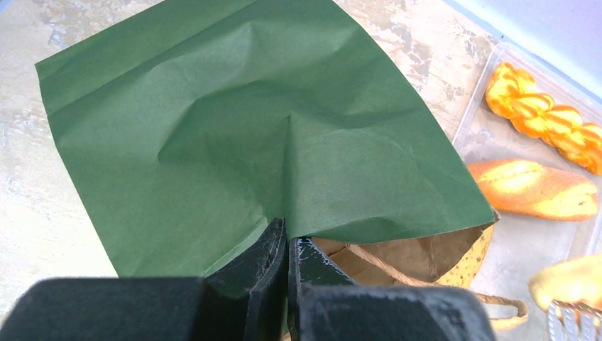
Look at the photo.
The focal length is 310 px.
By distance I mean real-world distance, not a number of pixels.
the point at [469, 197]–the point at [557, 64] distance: 0.480 m.
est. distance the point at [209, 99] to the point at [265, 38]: 0.058 m.
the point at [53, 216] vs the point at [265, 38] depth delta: 0.091 m.
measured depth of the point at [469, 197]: 0.125 m.
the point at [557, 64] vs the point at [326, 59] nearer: The point at [326, 59].
